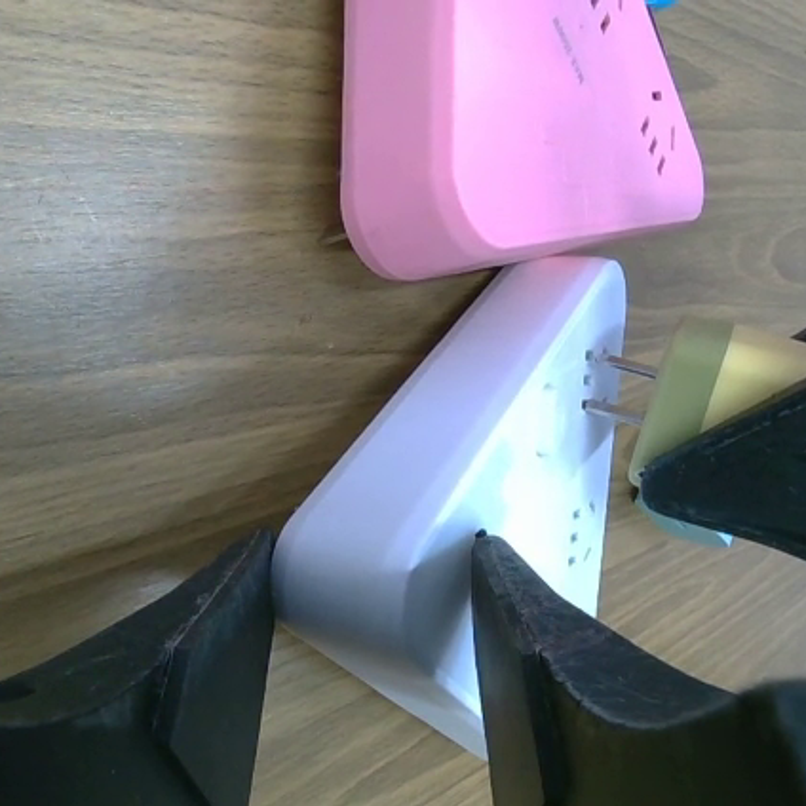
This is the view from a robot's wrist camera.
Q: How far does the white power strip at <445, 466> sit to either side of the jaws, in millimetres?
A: right 14 millimetres
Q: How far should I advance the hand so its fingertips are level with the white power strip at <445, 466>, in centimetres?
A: 1.1 centimetres
